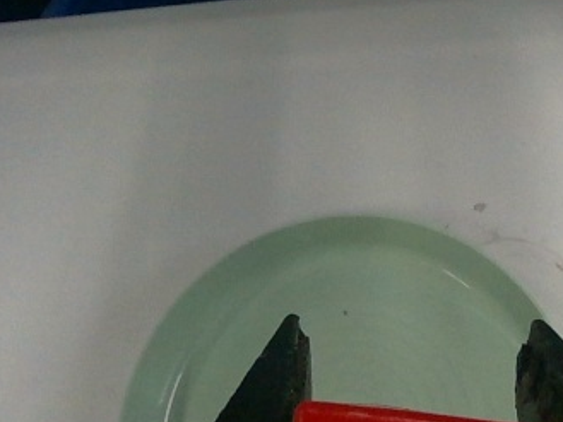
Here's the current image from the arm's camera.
the pale green plate located at column 356, row 291 depth (from camera) (cm)	31.6
camera-nearest of the surface at column 266, row 120 and the surface at column 409, row 383	surface at column 409, row 383
the surface at column 474, row 152 depth (from camera) (cm)	34.8
